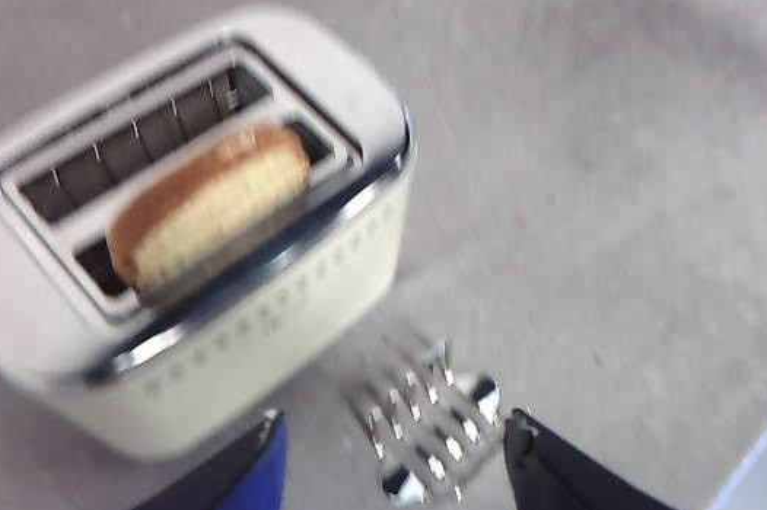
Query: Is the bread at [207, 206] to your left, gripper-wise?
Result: Yes.
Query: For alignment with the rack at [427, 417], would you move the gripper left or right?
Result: Right.
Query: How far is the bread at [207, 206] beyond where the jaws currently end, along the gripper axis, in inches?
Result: 7.4 inches.
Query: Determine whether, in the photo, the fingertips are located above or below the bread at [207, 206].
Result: Below.
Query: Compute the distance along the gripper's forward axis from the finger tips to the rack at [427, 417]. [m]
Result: 0.315 metres.
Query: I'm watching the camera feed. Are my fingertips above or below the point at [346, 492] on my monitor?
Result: Above.
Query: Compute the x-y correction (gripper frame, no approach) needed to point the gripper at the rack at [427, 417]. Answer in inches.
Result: 0.9 inches to the right / 7.2 inches down.
